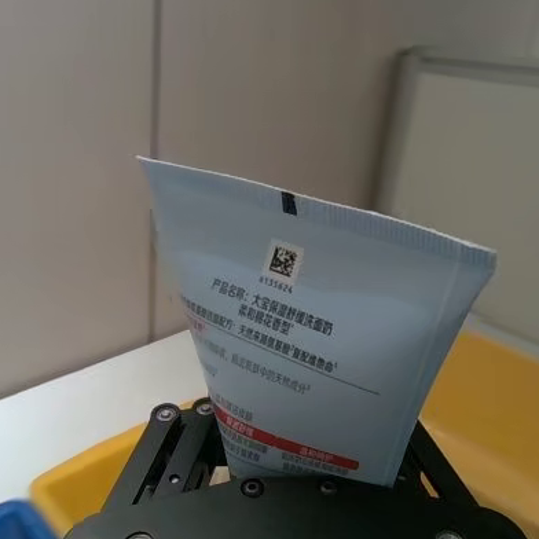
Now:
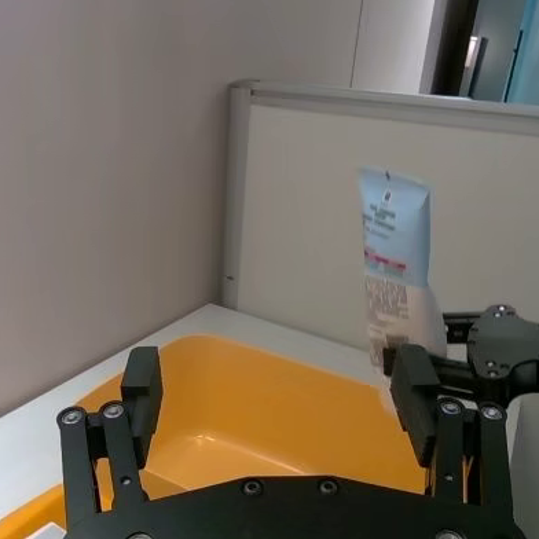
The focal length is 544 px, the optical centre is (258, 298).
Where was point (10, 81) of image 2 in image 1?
[205, 37]
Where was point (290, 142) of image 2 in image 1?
[455, 111]
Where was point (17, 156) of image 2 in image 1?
[202, 105]
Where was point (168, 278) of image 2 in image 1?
hidden
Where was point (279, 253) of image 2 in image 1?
[429, 225]
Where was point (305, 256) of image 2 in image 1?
[456, 230]
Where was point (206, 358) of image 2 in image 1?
hidden
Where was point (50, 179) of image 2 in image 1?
[226, 130]
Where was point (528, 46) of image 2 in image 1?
out of view
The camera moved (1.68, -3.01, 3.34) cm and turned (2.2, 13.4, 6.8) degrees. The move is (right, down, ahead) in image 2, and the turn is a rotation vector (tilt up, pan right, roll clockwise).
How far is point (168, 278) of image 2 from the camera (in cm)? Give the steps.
Same point in image 1: hidden, so can't triangulate
Estimated depth ≈ 82.6 cm
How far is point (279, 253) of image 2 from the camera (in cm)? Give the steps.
Same point in image 1: (429, 225)
Lens distortion: small
With the camera's turn undone = (429, 225) rotated by (-2.2, -13.4, -6.8) degrees = (288, 237)
Shift in y = 237 - 253 = -16 px
Pixels from centre = 237 - 298 = -61 px
Depth = (focal length × move down - pixels from centre × move ahead) / shift = (544 × (-3.01) - (-61) × 3.34) / (-16) = (-1637.44 - (-203.74)) / (-16) = -1433.7 / (-16) = 89.6 cm
